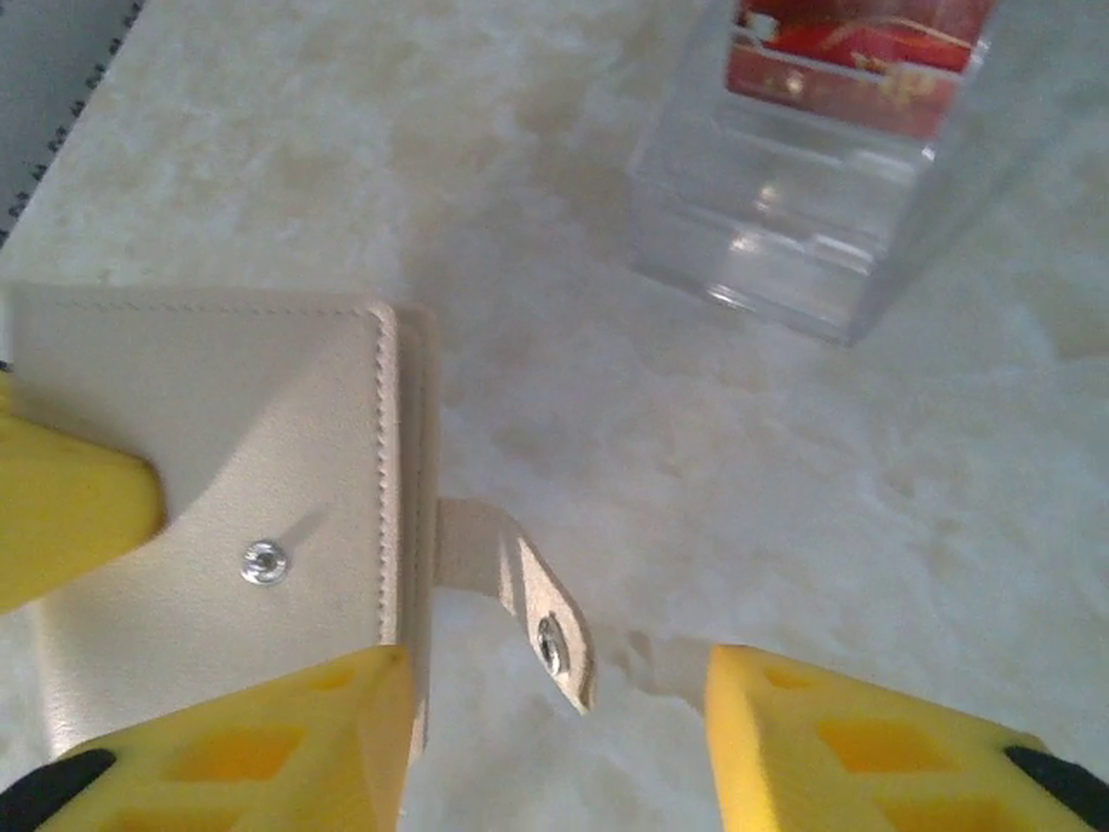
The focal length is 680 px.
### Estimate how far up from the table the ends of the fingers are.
7.2 in

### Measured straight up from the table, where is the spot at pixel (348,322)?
7.1 in

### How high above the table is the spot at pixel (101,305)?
7.7 in

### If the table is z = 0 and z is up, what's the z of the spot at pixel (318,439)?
6.9 in

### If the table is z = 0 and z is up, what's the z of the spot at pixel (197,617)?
6.6 in

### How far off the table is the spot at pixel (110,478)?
7.3 in

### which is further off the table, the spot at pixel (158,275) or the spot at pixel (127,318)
the spot at pixel (127,318)

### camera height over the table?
11.0 in

